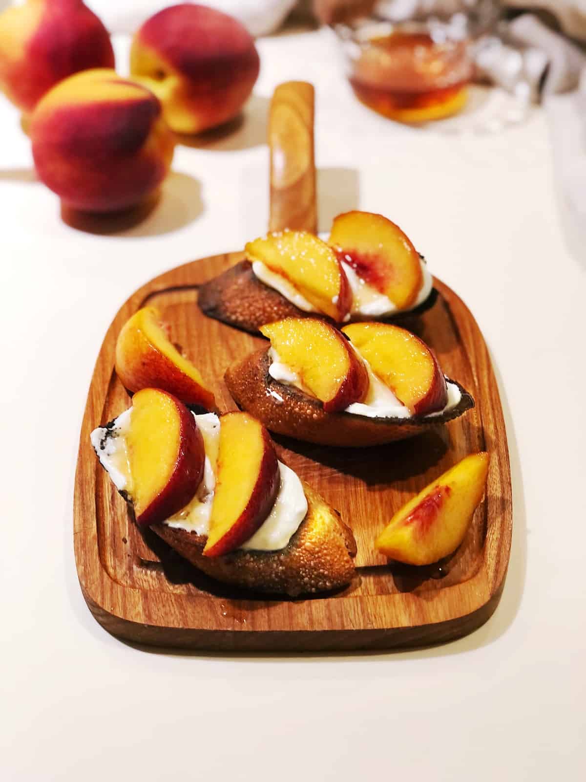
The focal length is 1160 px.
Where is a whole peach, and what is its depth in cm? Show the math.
Pixel: (101, 141)
Edges: (46, 94), (154, 189)
Span in pixels = √((154 − 46)² + (189 − 94)²) = 144 px
True span ≈ 7.5 cm
Depth = focal length × true span / span in pixels = 1160 × 7.5 / 144 = 60.4 cm
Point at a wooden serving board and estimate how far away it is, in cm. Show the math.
Pixel: (339, 475)
Edges: (277, 92), (324, 647)
Span in pixels = √((324 − 277)² + (647 − 92)²) = 557 px
True span ≈ 22.2 cm
Depth = focal length × true span / span in pixels = 1160 × 22.2 / 557 = 46.2 cm
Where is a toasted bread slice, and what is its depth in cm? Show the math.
Pixel: (313, 416)
Edges: (229, 390), (472, 406)
Span in pixels = √((472 − 229)² + (406 − 390)²) = 244 px
True span ≈ 10.3 cm
Depth = focal length × true span / span in pixels = 1160 × 10.3 / 244 = 49.0 cm
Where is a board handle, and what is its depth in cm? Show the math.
Pixel: (292, 158)
Edges: (292, 81), (292, 228)
Span in pixels = 228 − 81 = 147 px
True span ≈ 7.7 cm
Depth = focal length × true span / span in pixels = 1160 × 7.7 / 147 = 60.8 cm
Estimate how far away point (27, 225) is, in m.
0.663
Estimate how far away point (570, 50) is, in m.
0.748
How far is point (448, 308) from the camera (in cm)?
56.7
